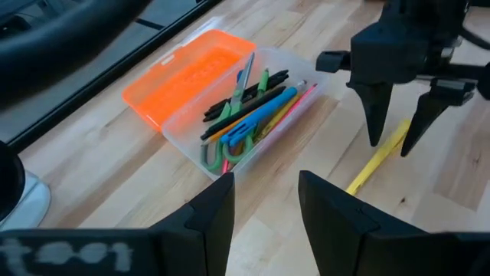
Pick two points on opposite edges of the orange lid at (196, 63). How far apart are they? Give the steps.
True span: about 21.7 cm
Edges: (138, 113), (230, 35)
Span in pixels = sqrt((230 - 138)^2 + (113 - 35)^2) = 121 px
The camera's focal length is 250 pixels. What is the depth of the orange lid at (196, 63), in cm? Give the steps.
Distance = focal length * true span / span in pixels = 250 * 21.7 / 121 = 44.8 cm
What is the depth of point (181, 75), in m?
0.46
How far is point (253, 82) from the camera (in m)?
0.40
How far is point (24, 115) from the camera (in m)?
0.45
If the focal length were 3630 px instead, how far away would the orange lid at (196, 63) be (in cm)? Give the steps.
Distance = focal length * true span / span in pixels = 3630 * 21.7 / 121 = 651.0 cm
